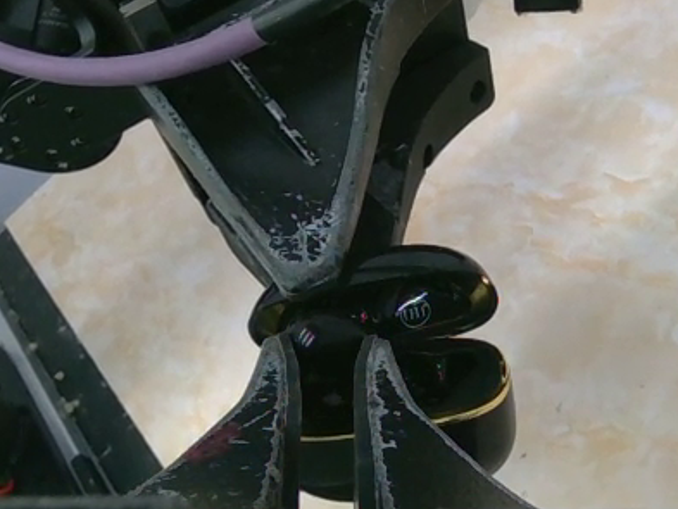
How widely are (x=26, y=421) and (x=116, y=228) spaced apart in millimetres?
173

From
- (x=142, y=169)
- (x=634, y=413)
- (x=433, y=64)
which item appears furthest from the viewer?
(x=142, y=169)

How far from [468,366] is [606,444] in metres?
0.228

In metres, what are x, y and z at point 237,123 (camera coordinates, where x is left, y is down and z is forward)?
(0.025, -0.032, 0.183)

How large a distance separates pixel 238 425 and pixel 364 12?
0.128 meters

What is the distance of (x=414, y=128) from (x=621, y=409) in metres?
0.211

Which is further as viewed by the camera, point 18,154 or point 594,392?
point 594,392

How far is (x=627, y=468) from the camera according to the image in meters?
0.338

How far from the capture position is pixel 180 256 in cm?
56.1

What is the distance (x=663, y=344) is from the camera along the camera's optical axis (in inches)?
14.27

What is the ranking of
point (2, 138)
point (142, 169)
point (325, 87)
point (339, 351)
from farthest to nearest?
point (142, 169) > point (2, 138) > point (325, 87) > point (339, 351)

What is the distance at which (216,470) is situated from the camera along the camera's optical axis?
8.5 cm

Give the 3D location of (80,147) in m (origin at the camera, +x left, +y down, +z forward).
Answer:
(0.102, -0.042, 0.297)

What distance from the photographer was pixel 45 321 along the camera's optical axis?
0.602m

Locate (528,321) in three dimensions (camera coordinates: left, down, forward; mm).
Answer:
(-103, 36, 402)

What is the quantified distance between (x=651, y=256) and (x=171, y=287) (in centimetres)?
32.6

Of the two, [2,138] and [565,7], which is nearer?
[565,7]

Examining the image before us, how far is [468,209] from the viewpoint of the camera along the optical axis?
464 mm

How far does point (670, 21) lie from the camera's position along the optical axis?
0.477 m

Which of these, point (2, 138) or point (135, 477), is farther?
point (135, 477)

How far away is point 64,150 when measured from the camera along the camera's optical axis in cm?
29.7

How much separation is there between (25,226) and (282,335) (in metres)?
0.597

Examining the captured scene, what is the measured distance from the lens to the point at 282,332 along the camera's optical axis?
152mm
